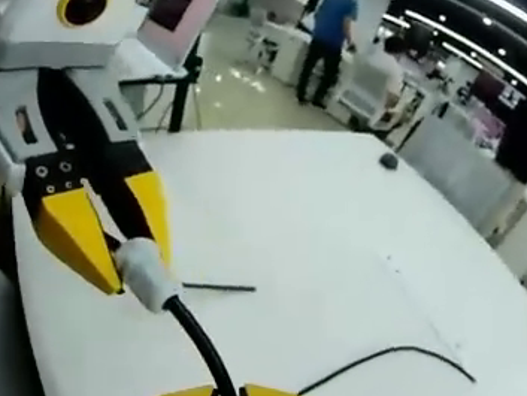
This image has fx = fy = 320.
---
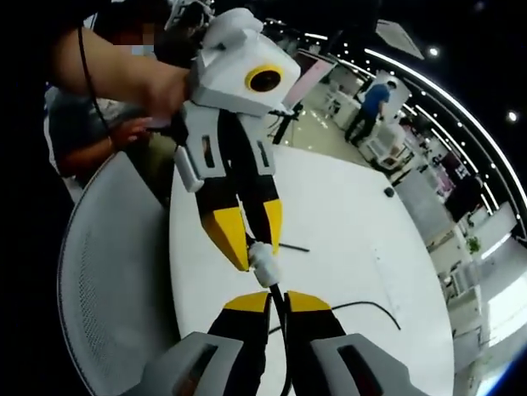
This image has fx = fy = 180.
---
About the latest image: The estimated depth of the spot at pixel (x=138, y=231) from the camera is 26 centimetres.
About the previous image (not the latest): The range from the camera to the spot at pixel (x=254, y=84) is 372 centimetres.
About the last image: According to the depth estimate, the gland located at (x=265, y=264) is 12 centimetres from the camera.
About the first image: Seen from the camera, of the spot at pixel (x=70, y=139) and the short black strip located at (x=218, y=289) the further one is the short black strip located at (x=218, y=289).
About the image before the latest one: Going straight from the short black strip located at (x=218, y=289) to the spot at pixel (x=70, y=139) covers 30 centimetres.
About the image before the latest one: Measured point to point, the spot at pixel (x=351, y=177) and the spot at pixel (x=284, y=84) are 354 centimetres apart.
